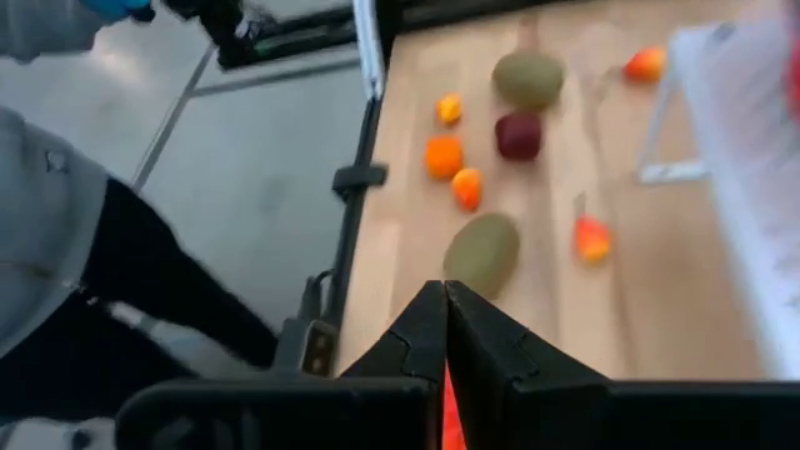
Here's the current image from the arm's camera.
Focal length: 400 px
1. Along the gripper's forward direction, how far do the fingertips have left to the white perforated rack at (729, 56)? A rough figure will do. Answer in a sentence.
Along the tool axis, the white perforated rack at (729, 56) sits beyond the tool tip by 0.13 m.
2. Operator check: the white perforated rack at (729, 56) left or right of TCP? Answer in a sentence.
Relative to the end effector, the white perforated rack at (729, 56) falls on the right.
